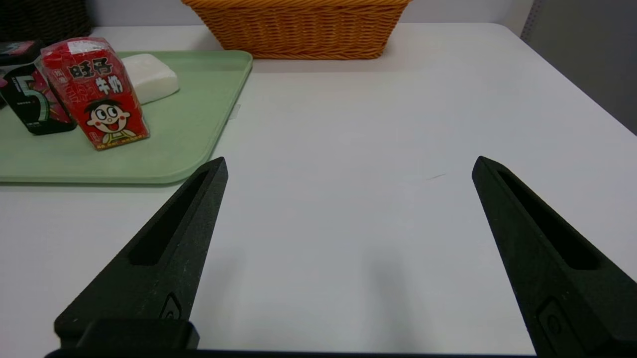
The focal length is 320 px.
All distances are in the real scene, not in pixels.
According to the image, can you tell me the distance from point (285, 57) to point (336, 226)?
0.311 metres

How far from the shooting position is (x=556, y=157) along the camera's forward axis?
0.288m

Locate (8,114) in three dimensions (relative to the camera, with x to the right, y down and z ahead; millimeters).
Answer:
(-349, -75, 358)

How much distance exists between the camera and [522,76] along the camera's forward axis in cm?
40.7

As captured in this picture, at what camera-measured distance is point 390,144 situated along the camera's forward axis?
30.6 centimetres

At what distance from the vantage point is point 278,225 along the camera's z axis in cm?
23.7

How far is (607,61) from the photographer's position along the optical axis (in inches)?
26.12

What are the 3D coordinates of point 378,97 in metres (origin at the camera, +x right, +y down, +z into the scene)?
(0.067, -0.098, 0.374)

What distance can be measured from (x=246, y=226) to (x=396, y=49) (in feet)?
1.230

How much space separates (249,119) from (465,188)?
0.222 m

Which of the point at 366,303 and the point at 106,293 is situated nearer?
the point at 106,293

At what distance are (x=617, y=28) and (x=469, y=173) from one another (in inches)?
25.34

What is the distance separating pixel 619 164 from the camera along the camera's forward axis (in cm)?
27.7

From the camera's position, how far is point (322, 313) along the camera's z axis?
7.41 inches

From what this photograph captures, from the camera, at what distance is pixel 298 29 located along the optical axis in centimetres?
41.7

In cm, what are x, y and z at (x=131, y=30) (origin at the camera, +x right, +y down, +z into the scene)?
(-33.9, -27.0, 57.2)

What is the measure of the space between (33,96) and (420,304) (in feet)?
1.236

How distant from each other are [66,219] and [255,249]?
0.152 m

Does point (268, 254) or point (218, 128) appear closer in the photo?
point (268, 254)

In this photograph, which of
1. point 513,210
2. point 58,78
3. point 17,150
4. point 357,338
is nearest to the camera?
point 513,210

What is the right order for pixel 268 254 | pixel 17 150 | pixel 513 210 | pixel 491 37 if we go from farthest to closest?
pixel 491 37
pixel 17 150
pixel 268 254
pixel 513 210

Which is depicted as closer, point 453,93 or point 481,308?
point 481,308

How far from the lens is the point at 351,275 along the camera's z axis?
0.676 ft
